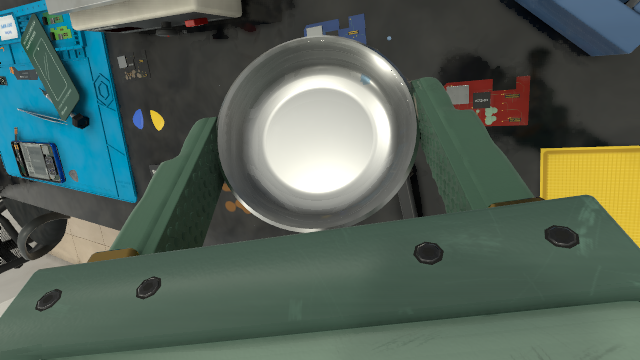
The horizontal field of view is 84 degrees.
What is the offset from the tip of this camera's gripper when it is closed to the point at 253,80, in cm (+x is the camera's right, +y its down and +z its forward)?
(-2.6, -1.6, 0.0)

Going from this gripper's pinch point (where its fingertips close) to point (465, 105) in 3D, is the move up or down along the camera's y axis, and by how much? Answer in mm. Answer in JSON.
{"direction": "up", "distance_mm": 35}

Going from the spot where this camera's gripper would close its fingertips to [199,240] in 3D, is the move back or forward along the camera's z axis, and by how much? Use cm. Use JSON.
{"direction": "back", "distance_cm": 3.4}

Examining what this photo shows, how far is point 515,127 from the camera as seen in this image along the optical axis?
0.276 metres

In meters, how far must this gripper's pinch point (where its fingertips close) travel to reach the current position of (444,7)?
0.193

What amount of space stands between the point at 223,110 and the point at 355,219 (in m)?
0.069

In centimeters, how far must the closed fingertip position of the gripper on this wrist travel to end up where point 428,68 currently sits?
18.3

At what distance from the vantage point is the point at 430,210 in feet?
1.076

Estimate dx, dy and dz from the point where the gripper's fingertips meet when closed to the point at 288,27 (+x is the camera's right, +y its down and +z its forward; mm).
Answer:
(-29, -123, 197)

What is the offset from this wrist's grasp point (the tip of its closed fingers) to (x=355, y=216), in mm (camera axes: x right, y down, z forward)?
(15, 38, -22)

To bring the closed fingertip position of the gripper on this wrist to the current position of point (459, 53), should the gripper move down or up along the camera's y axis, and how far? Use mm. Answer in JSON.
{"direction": "up", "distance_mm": 74}

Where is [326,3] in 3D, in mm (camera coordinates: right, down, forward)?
(6, -159, 322)

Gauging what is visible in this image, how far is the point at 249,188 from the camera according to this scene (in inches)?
5.63

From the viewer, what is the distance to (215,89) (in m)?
0.416

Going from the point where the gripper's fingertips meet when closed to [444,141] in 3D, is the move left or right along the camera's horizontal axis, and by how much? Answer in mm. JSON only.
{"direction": "right", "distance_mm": 38}

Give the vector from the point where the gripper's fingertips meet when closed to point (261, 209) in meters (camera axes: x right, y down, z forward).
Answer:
(-0.020, 0.037, -0.015)

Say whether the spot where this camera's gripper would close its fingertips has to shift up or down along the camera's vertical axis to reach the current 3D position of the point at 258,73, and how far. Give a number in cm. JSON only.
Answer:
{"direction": "up", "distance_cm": 1.9}

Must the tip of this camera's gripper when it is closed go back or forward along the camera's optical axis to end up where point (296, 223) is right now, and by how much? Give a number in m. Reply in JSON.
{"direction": "back", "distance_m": 0.018}
